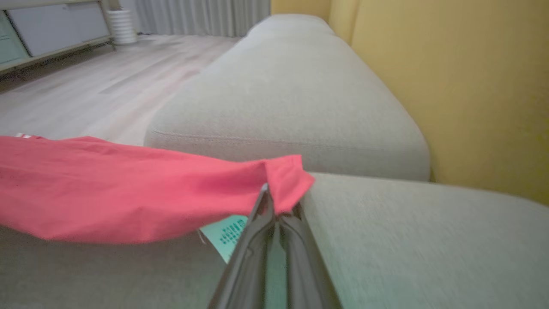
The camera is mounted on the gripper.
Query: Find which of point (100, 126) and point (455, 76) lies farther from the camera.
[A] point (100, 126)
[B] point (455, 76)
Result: A
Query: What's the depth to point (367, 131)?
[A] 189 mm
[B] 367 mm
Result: B
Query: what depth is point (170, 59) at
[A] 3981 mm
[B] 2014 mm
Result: B
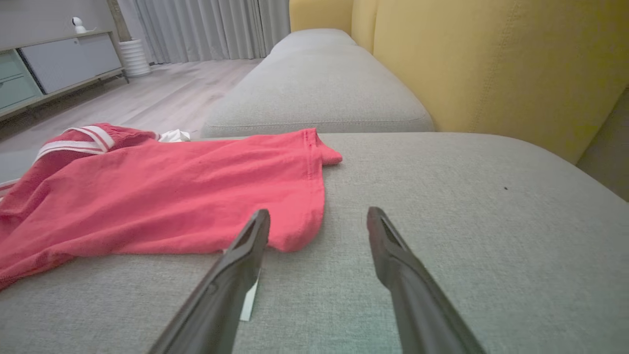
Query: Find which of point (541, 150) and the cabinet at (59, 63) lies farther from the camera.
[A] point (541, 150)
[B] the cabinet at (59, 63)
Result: B
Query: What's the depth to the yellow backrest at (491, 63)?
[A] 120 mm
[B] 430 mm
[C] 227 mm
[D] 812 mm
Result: B
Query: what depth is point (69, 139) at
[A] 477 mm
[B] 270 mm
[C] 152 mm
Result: B
